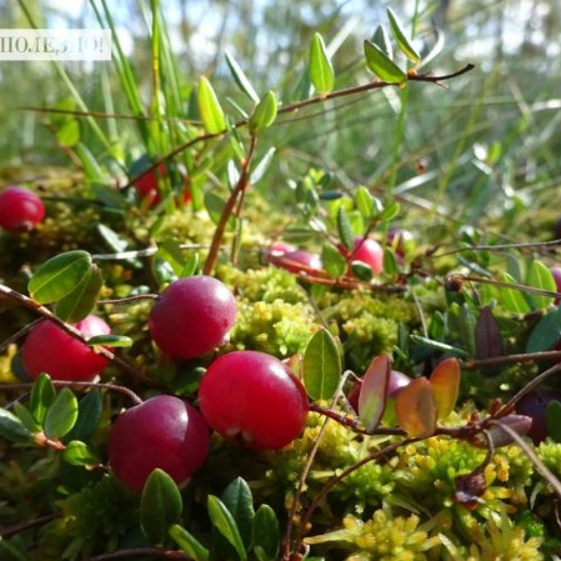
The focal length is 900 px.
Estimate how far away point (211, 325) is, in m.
0.12
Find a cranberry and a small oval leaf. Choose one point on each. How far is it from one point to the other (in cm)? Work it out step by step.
Cranberry: pixel (253, 400), depth ≈ 10.6 cm
Small oval leaf: pixel (159, 506), depth ≈ 10.1 cm
Difference in the image plane ≈ 1.5 cm
Depth difference = 10.6 - 10.1 = 0.5 cm
Straight-line distance = sqrt(difference in the image plane^2 + depth difference^2) = sqrt(1.5^2 + 0.5^2) = 1.6 cm
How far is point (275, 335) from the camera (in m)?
0.13
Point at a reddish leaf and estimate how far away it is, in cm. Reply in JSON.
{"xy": [374, 391], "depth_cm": 10.3}
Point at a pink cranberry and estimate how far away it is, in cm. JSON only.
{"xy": [158, 441], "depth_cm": 10.5}
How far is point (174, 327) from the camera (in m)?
0.12
